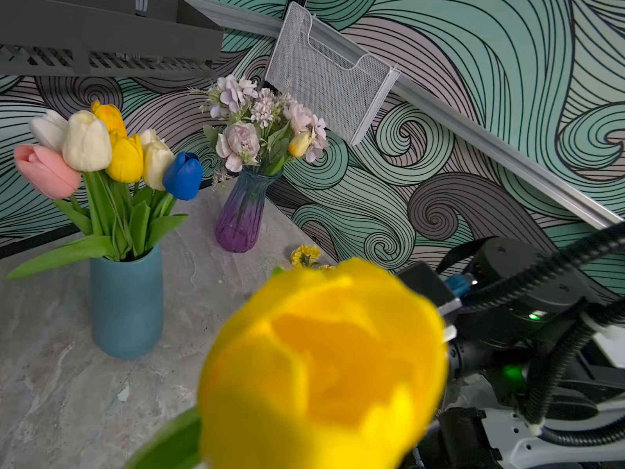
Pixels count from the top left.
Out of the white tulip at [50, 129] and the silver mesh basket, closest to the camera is the white tulip.
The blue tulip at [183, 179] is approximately 3.2 cm in width.
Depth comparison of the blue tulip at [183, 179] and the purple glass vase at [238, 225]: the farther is the purple glass vase.
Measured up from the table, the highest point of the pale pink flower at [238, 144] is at 30.8 cm.
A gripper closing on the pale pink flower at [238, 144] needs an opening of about 6.4 cm.
